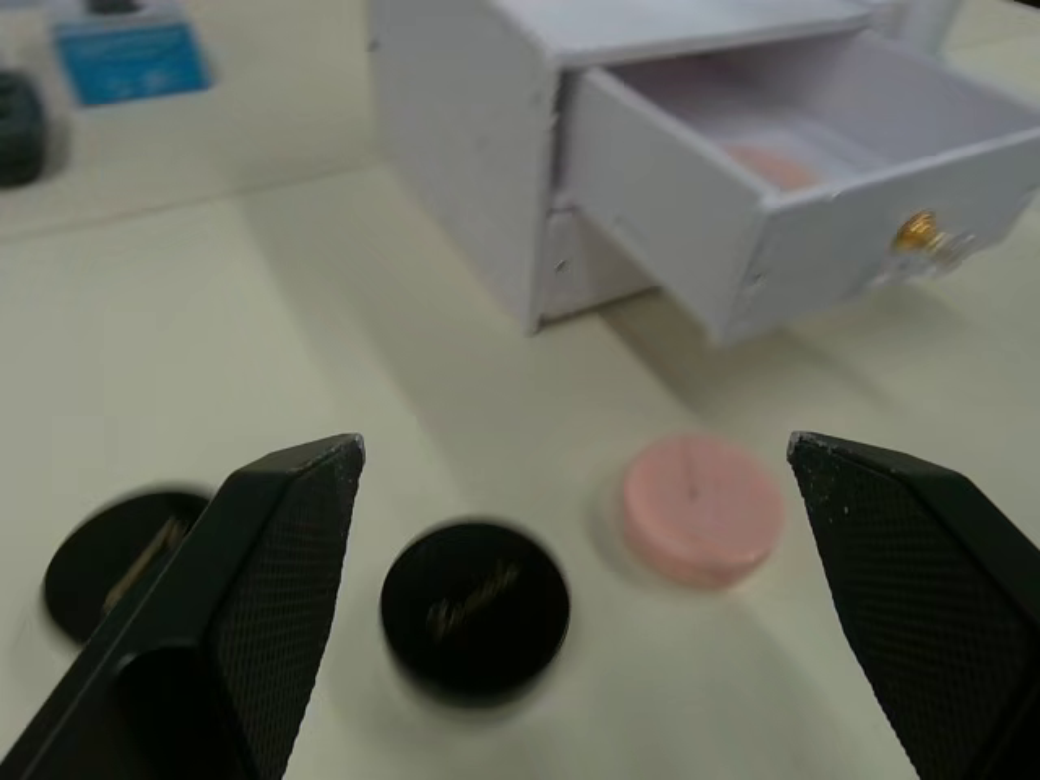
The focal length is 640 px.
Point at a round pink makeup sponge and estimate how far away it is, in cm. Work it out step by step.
Location: (702, 502)
Edge pixels: (703, 436), (703, 585)
Size in pixels = 585 - 436 = 149 px
Actual size ≈ 5.4 cm
Depth = focal length · actual size / size in pixels = 640 · 5.4 / 149 = 23.2 cm
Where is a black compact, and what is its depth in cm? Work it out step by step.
Location: (475, 605)
Edge pixels: (401, 553), (545, 668)
Size in pixels = √((545 - 401)² + (668 - 553)²) = 184 px
Actual size ≈ 5.4 cm
Depth = focal length · actual size / size in pixels = 640 · 5.4 / 184 = 18.8 cm
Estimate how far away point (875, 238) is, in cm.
19.0
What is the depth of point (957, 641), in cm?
6.4
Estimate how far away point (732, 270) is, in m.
0.18
